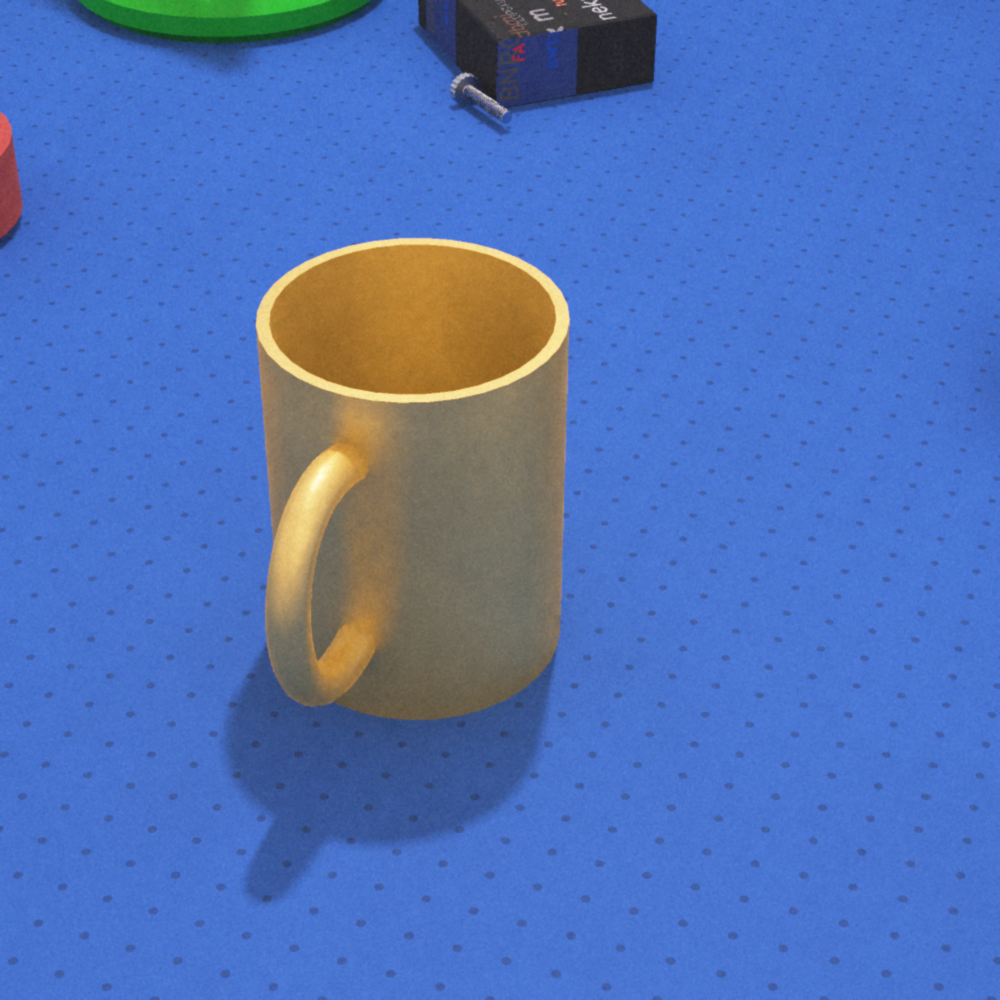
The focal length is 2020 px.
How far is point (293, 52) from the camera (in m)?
0.81
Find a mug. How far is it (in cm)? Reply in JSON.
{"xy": [413, 476], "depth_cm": 45.1}
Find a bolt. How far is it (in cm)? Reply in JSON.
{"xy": [471, 93], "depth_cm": 76.0}
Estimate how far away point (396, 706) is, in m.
0.49
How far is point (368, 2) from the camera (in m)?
0.84
